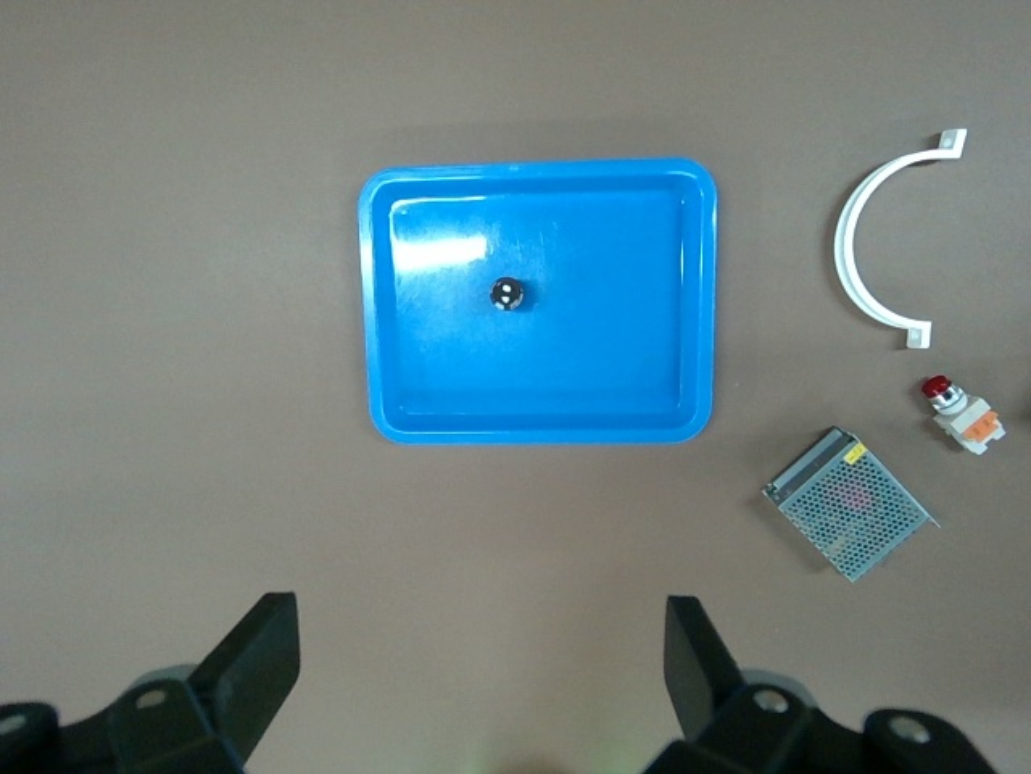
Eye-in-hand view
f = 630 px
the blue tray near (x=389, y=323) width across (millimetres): 339
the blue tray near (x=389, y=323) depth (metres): 0.625
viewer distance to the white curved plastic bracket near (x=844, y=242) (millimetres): 579
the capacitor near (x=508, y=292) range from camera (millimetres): 576
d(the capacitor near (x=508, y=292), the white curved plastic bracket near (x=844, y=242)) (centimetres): 31.8
